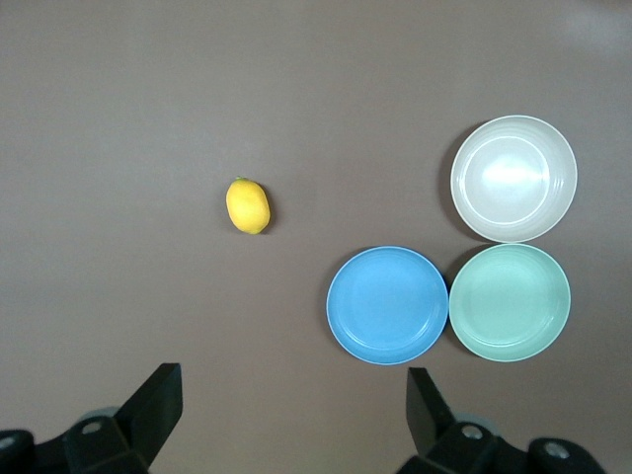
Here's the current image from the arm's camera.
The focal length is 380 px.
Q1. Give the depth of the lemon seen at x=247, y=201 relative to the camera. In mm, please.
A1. The lemon seen at x=247, y=201 sits about 574 mm away.

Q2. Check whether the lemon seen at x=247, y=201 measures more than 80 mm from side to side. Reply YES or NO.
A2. NO.

